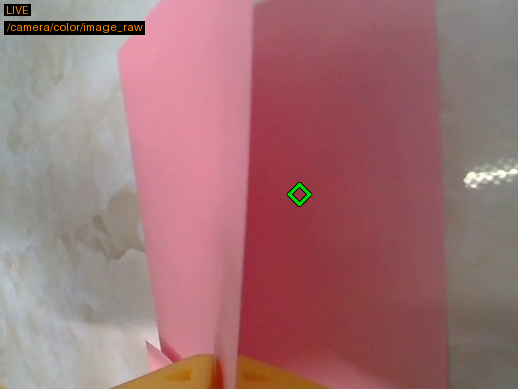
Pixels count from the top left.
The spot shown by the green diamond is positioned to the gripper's right.
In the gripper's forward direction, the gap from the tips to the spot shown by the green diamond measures 3 centimeters.
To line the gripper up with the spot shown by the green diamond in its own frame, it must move 3 centimeters up.
